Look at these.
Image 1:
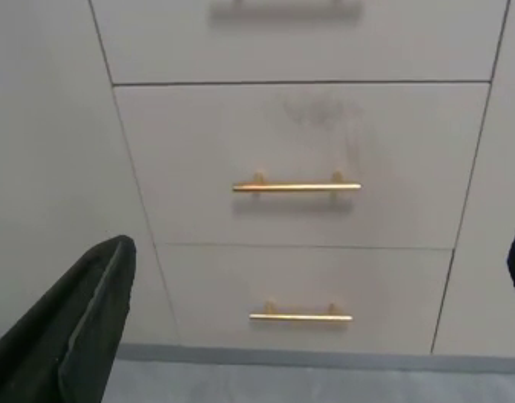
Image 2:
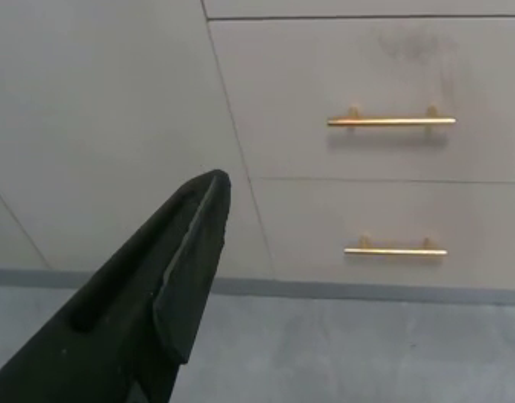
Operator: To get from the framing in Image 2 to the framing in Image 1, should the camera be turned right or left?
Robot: right
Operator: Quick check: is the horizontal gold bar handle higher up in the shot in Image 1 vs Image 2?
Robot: no
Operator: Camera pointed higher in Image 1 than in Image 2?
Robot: yes
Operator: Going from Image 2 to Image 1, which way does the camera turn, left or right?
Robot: right
